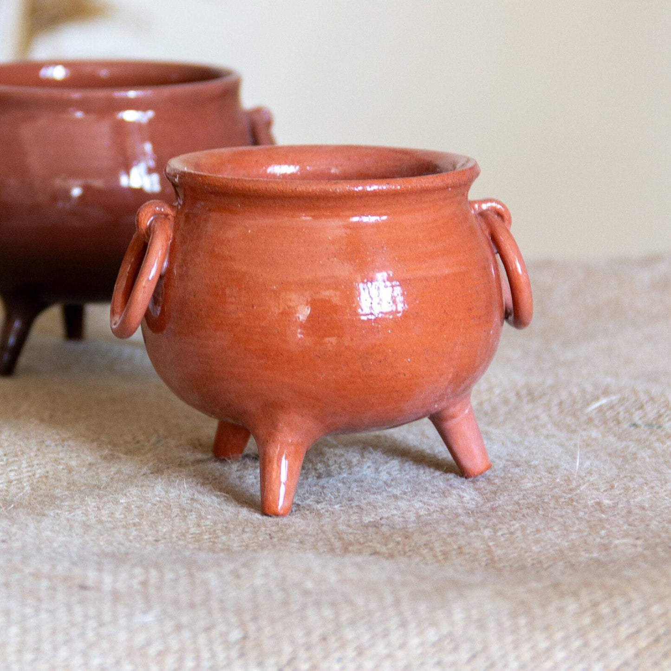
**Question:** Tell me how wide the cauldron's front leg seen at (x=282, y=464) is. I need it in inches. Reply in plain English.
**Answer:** To fit around the cauldron's front leg seen at (x=282, y=464), the fingers should spread 0.5 inches.

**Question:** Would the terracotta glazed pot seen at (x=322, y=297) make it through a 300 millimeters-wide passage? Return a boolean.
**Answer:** True

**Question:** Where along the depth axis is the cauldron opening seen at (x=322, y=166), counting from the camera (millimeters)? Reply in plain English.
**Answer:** In this image, the depth of the cauldron opening seen at (x=322, y=166) is roughly 508 millimeters.

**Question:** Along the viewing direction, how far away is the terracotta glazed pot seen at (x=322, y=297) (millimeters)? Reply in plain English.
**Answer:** The camera sees the terracotta glazed pot seen at (x=322, y=297) at a depth of 444 millimeters.

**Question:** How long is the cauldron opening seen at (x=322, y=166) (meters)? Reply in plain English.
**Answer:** The longest measurement of the cauldron opening seen at (x=322, y=166) is around 0.096 meters.

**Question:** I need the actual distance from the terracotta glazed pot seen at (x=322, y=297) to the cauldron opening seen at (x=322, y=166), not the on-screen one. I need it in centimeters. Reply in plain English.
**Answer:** In the real scene, the terracotta glazed pot seen at (x=322, y=297) and the cauldron opening seen at (x=322, y=166) are separated by 7.7 centimeters, point to point.

